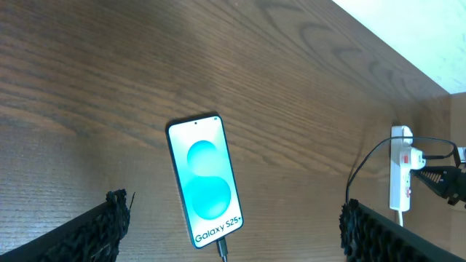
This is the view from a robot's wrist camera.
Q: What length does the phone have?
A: about 6.2 inches
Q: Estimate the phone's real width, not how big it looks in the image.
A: about 2.9 inches
